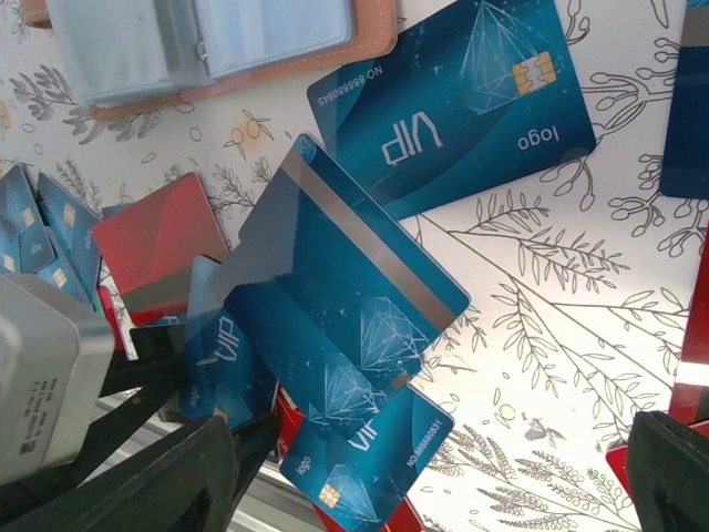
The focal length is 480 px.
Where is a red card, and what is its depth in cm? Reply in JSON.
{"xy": [164, 232], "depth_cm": 21.4}
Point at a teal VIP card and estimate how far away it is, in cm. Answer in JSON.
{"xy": [454, 115], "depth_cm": 14.5}
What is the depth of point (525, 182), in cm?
14.1
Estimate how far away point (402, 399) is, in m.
0.182
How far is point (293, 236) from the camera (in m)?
0.182
